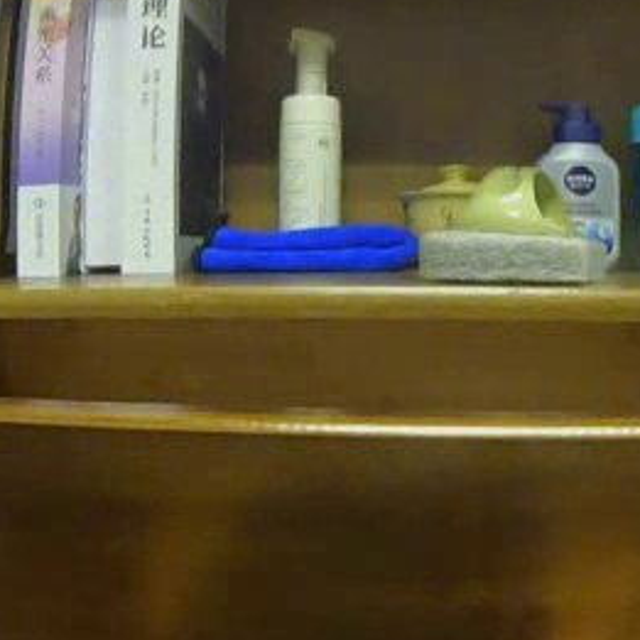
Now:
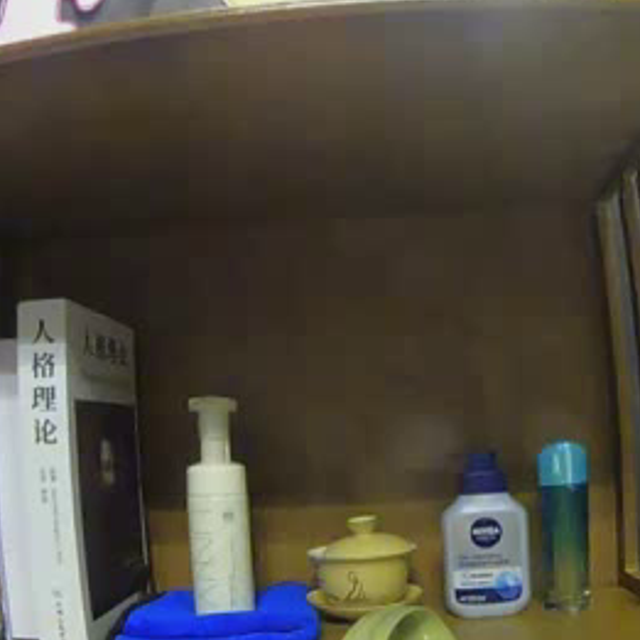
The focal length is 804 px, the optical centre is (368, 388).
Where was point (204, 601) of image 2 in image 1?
[294, 225]
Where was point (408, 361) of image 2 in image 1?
[497, 45]
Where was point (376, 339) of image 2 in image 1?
[467, 22]
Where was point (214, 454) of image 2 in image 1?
[311, 87]
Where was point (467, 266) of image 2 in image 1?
out of view
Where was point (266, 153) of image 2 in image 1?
out of view
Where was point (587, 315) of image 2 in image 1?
out of view
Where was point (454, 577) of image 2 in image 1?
hidden
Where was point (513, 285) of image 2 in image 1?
out of view
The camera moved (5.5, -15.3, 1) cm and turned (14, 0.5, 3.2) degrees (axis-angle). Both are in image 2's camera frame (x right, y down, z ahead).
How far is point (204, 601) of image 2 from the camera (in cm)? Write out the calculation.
Same point in image 1: (294, 225)
Lens distortion: too large to triangulate
Depth ≈ 54.3 cm
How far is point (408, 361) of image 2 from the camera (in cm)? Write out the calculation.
Same point in image 1: (497, 45)
Lens distortion: too large to triangulate
Depth ≈ 66.8 cm
